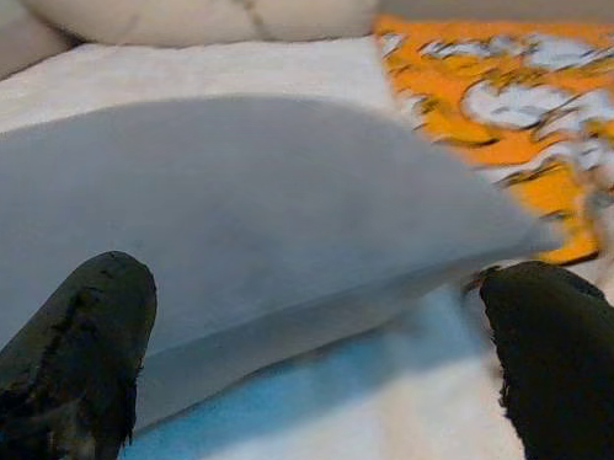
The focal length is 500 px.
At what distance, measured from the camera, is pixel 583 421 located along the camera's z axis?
0.241ft

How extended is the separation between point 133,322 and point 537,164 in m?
0.469

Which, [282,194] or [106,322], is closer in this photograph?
[106,322]

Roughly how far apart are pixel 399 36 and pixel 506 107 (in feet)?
1.207

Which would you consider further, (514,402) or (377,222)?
(377,222)

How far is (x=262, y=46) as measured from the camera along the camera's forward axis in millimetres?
1005

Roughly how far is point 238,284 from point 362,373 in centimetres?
13.6

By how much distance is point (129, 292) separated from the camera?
88 millimetres

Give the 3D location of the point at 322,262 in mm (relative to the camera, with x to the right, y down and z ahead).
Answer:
(7, 15, 222)

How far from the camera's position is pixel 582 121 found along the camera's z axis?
0.592m

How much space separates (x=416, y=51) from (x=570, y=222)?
0.568 meters

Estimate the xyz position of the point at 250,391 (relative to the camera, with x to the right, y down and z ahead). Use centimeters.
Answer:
(-3.4, 9.8, 29.9)

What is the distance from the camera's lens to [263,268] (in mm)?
215

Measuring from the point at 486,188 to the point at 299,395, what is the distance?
0.160m

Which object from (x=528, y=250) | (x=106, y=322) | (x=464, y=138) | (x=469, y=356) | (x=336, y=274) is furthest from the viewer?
(x=464, y=138)

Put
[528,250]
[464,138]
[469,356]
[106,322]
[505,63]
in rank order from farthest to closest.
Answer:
[505,63]
[464,138]
[469,356]
[528,250]
[106,322]

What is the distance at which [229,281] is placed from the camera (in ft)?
0.685

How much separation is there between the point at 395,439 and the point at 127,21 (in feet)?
3.349

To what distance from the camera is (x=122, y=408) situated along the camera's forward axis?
74 mm

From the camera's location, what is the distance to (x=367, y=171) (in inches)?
10.21

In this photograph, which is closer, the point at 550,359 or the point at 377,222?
the point at 550,359

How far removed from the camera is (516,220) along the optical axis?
0.888ft

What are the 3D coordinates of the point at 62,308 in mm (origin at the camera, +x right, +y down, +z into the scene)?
(-36, 12, 72)
